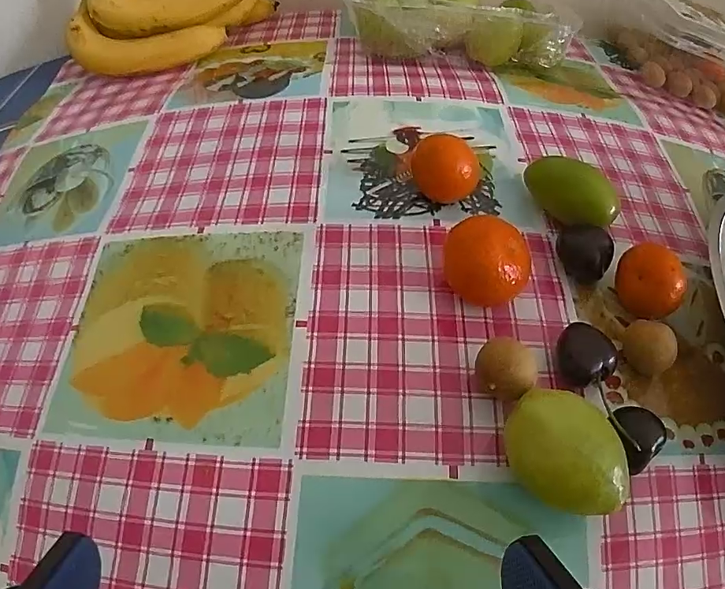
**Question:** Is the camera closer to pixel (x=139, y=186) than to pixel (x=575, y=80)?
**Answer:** yes

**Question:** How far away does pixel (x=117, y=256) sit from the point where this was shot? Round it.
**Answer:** ~24 cm

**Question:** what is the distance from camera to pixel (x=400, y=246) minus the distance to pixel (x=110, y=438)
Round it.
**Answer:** ~6 cm

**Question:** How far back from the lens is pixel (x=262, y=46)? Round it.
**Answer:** ~40 cm

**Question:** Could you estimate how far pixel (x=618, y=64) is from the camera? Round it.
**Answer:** ~41 cm

